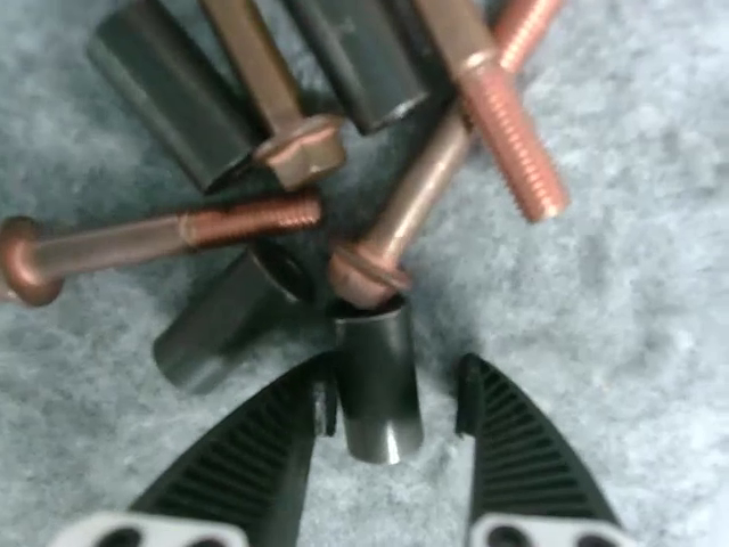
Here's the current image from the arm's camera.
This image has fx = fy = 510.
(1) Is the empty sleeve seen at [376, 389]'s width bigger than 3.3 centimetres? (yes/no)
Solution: no
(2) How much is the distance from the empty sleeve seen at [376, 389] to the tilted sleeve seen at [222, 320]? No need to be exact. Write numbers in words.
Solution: three centimetres
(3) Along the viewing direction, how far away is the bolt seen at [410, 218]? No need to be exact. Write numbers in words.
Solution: ten centimetres
